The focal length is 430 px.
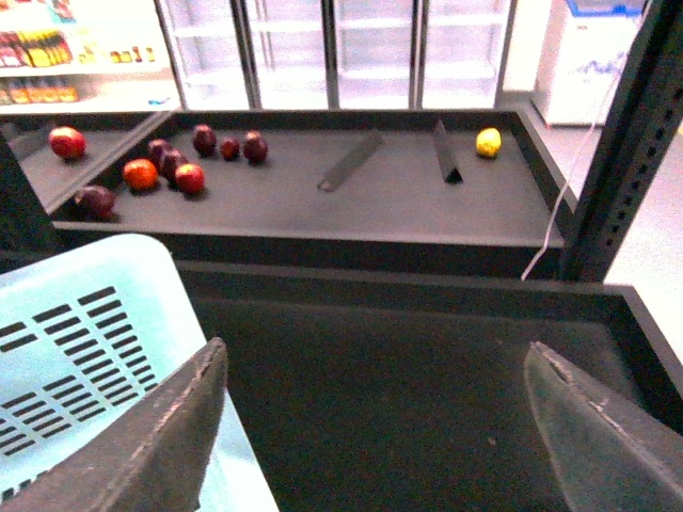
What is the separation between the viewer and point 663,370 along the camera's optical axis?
0.56 m

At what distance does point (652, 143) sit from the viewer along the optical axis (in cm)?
53.9

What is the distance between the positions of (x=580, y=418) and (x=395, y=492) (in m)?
0.50

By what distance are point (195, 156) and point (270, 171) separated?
0.912 feet

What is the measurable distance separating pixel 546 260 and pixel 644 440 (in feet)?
2.54

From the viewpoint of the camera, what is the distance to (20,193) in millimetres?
789

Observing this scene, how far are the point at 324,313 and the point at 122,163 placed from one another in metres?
0.82

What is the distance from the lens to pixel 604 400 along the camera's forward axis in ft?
0.25

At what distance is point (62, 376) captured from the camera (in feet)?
1.11

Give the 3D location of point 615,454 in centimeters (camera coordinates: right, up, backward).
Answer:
(4.6, -3.3, -7.1)

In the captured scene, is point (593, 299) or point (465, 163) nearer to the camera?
point (593, 299)

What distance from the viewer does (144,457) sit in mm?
65

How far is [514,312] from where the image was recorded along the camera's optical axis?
71.5 centimetres

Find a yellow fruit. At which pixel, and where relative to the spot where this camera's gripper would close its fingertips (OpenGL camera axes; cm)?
(490, 142), offset (40.7, 35.4, -108.0)

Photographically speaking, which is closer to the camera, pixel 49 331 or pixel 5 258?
pixel 49 331

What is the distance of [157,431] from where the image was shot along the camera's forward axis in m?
0.07

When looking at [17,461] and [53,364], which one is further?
[17,461]

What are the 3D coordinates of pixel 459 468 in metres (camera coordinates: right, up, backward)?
(0.148, -0.261, -0.529)
